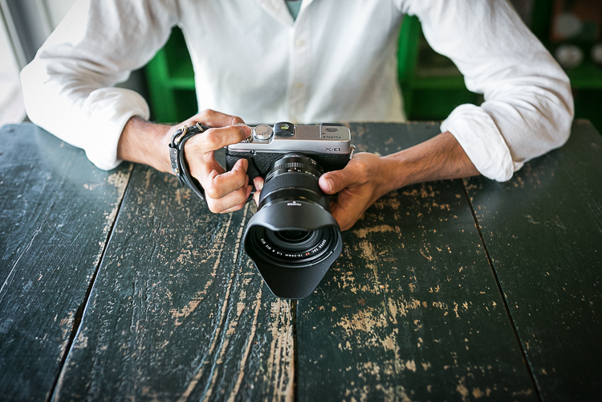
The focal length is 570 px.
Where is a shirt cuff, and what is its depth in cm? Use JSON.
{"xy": [109, 122], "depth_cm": 67.2}
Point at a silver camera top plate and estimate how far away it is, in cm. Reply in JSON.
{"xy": [302, 141], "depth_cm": 56.4}
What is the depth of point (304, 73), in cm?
87.4
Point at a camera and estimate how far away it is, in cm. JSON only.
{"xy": [293, 203], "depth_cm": 49.6}
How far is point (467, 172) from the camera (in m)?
0.67
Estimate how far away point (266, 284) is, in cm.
54.5
